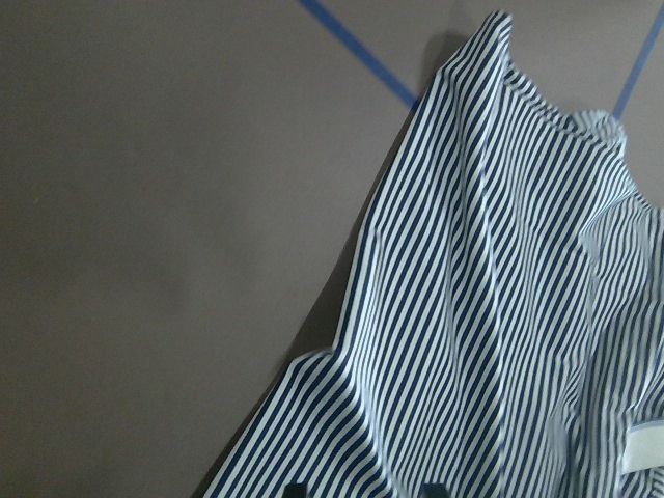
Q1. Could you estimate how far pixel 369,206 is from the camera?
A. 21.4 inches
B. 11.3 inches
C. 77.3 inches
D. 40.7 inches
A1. B

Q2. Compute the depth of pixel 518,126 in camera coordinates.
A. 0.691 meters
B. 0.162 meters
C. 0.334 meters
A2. C

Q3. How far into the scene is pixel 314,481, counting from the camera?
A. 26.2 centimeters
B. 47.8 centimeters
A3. A

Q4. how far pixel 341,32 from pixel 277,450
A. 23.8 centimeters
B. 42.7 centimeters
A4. A

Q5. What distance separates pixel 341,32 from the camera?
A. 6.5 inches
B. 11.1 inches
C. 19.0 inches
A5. B

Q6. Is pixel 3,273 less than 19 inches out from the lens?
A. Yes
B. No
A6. A

